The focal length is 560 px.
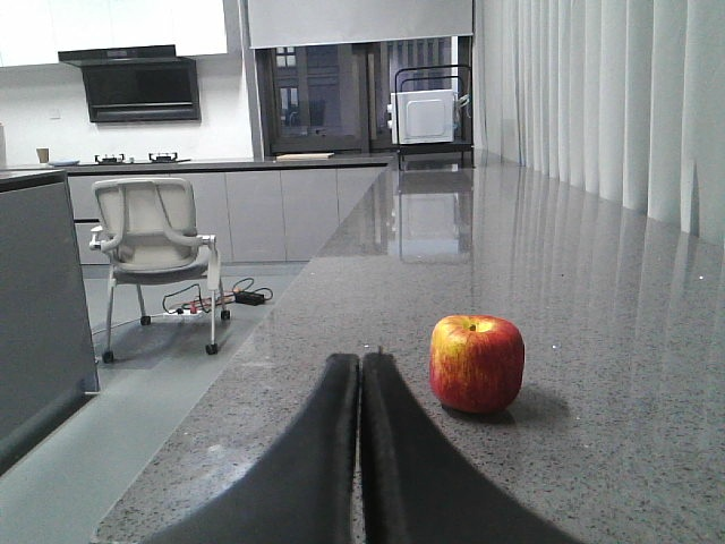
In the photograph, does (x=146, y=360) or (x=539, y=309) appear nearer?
(x=539, y=309)

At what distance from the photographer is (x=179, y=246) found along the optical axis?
268.3 centimetres

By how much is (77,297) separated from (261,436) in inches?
85.18

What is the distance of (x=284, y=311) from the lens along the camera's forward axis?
0.68m

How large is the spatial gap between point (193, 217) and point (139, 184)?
0.895ft

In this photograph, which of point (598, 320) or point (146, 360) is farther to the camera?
point (146, 360)

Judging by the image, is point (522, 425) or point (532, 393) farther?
point (532, 393)

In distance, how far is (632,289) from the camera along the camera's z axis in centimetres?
69.5

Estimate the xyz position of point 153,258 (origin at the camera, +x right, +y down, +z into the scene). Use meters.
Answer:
(-0.993, 0.025, 2.694)

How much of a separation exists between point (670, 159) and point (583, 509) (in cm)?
99.0

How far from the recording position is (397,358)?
0.52 m

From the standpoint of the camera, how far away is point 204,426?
41.2 centimetres

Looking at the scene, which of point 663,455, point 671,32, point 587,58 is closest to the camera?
point 663,455

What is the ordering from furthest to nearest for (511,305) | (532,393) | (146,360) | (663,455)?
(146,360), (511,305), (532,393), (663,455)

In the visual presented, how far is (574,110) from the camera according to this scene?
5.665 ft

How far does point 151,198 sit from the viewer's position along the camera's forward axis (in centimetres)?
257.1

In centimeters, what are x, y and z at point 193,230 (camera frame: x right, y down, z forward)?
(-79.9, -11.0, 267.5)

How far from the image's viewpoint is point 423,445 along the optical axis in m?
0.09

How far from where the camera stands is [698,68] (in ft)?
3.12

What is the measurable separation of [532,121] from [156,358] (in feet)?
6.71

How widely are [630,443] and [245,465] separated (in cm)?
24.9

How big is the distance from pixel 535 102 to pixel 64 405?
2189 millimetres

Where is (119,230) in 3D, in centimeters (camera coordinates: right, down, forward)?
(-110.8, -10.6, 258.8)
